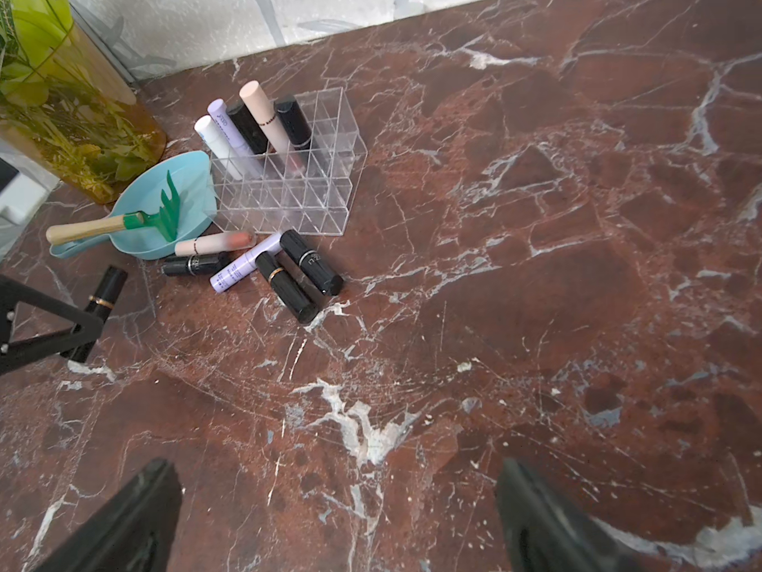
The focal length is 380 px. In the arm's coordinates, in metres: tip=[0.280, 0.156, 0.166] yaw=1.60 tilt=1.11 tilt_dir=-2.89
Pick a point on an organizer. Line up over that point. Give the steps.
Organizer: pixel (294, 181)
Going straight down, the gripper lands at: (449, 512)
Gap right in the image ≈ -0.105 m
Gap up in the image ≈ 0.255 m
Image right, in the arm's axes = (cos(yaw), sin(yaw)) = (cos(1.60), sin(1.60)) = (-0.029, 1.000)
Image up, in the arm's axes = (-sin(yaw), cos(yaw)) = (-1.000, -0.029)
Move = gap right · image right + gap up · image up = -0.105 · (-0.029, 1.000) + 0.255 · (-1.000, -0.029) = (-0.252, -0.112) m
New position = tip + move = (0.280, 0.156) + (-0.252, -0.112) = (0.028, 0.044) m
Distance to move = √((-0.252)² + (-0.112)²) = 0.276 m
Already lined up (within 0.02 m)? 0.276 ≥ 0.02, so no
